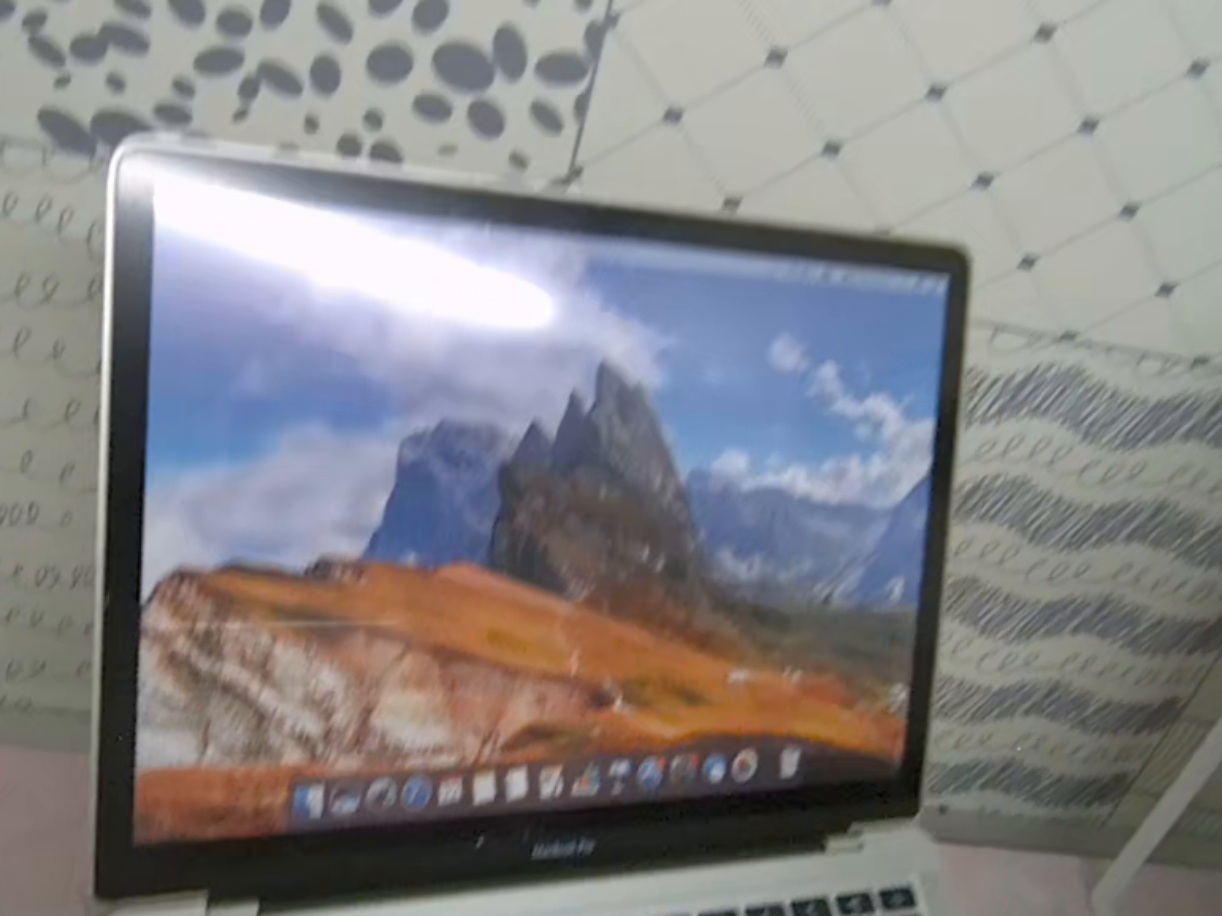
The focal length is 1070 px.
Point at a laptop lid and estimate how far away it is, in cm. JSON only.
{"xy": [531, 458], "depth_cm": 34.1}
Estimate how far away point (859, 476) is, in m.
0.385
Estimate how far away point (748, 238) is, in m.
0.360
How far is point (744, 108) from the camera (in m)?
0.427
